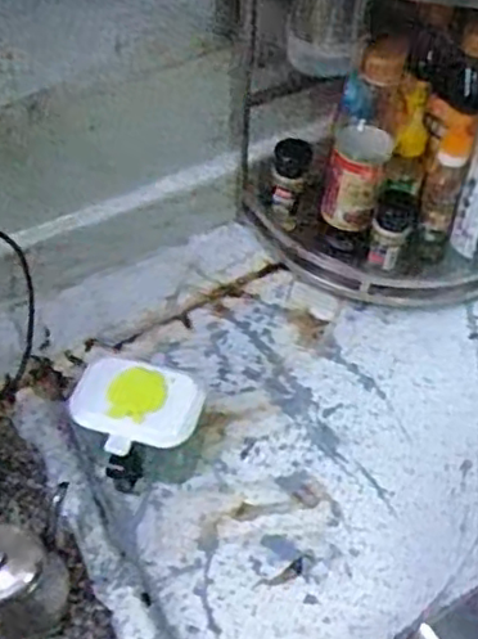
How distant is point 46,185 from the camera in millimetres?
791

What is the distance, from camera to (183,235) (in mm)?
903

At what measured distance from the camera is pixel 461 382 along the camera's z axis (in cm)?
80.3

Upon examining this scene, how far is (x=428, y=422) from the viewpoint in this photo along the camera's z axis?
774mm

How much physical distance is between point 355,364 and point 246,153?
0.848 ft

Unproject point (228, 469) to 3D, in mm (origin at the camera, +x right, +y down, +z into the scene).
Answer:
(-11, 144, 741)

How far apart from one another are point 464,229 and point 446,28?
0.209 m

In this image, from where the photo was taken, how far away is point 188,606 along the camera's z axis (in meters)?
0.662

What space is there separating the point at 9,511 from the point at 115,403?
14.4 cm

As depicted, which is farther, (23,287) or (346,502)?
(23,287)

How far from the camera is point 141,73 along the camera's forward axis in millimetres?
778

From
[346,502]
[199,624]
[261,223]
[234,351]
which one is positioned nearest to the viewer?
[199,624]

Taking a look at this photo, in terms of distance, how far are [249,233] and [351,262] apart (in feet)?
0.399

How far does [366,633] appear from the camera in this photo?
2.125 feet

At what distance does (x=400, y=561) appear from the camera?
27.03 inches

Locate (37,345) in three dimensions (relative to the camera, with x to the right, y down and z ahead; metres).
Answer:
(-0.215, 0.028, 0.827)

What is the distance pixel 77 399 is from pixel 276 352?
228 millimetres

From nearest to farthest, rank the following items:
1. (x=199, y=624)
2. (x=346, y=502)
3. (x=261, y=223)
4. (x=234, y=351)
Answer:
(x=199, y=624) < (x=346, y=502) < (x=234, y=351) < (x=261, y=223)

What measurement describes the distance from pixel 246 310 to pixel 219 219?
12.2 cm

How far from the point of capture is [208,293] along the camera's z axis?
0.878 metres

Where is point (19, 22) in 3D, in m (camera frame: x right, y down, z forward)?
(-0.186, -0.250, 0.665)

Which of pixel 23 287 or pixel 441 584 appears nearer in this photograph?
pixel 441 584

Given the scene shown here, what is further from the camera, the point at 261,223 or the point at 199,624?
the point at 261,223
